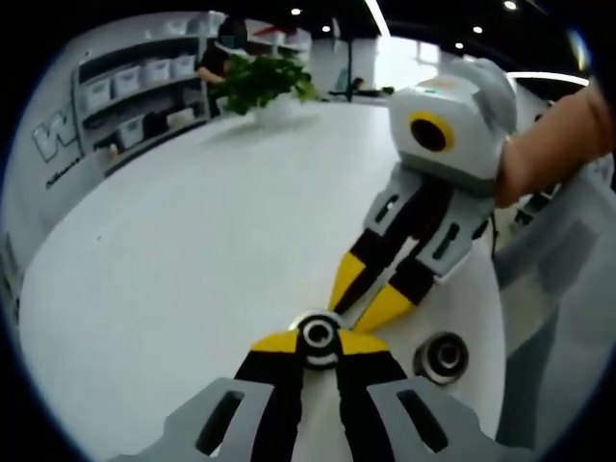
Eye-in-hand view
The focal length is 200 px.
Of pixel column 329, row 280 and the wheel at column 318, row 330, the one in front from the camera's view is the wheel at column 318, row 330.
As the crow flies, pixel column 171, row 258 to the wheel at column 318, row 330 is 18.3 cm.
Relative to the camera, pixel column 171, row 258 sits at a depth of 19.2 cm.
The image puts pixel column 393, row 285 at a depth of 11.9 cm.
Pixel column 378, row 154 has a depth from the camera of 41.3 cm.
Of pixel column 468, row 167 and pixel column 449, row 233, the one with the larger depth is pixel column 449, row 233.
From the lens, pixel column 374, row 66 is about 336.2 cm away.
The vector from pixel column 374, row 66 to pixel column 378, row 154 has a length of 490.4 cm.
